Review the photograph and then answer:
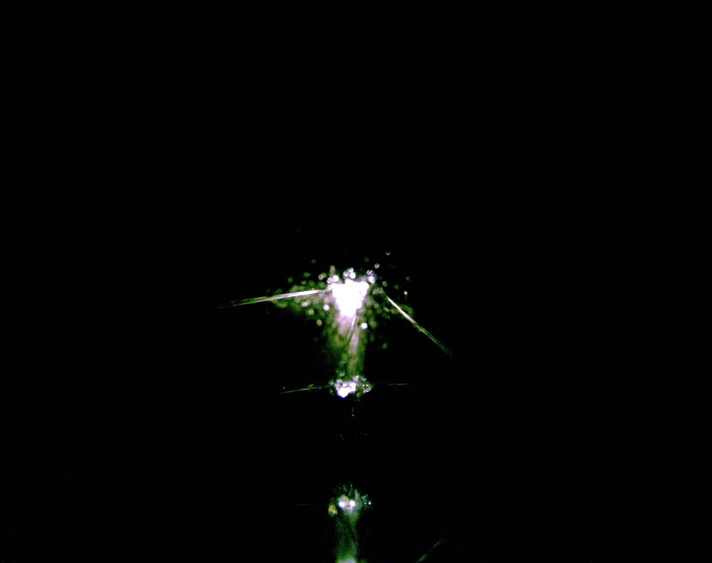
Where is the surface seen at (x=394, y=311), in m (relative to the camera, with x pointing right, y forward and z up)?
(1.71, 13.58, -1.59)

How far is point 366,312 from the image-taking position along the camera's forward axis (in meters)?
13.1

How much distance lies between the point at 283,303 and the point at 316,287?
39.6ft

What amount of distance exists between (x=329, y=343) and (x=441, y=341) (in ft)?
8.83

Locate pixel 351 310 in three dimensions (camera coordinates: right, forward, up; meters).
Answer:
(-0.51, 14.08, -1.60)

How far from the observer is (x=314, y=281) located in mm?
31085

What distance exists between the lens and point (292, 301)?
2067 centimetres

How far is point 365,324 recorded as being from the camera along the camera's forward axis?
9.33 meters

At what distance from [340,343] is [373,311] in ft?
23.6

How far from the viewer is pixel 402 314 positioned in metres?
12.5

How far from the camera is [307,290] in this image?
3086 cm

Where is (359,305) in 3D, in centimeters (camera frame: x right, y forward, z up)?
(-10, 1729, -166)

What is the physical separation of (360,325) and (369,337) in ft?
5.88

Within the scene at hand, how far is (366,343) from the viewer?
6674 millimetres

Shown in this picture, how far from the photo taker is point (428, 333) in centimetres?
745

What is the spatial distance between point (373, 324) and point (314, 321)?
2.25 meters

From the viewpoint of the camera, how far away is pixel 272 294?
61.3 meters
